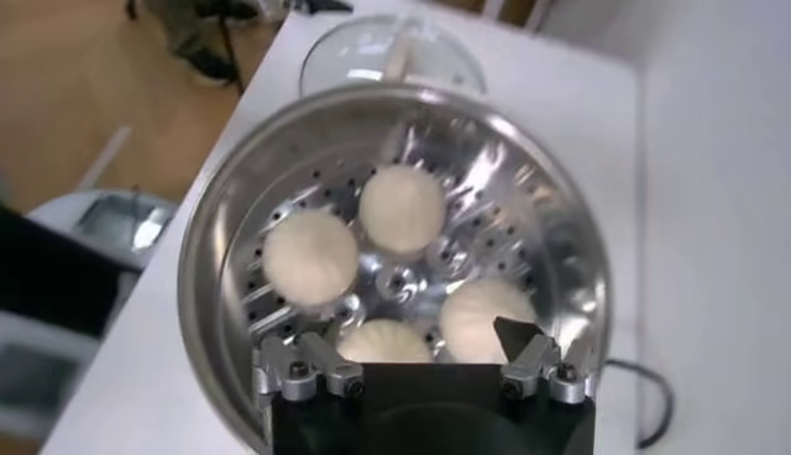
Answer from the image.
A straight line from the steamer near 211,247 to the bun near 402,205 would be 15 centimetres long.
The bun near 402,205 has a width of 7 centimetres.
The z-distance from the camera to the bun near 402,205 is 32 centimetres.
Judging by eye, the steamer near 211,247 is 30 centimetres from the camera.
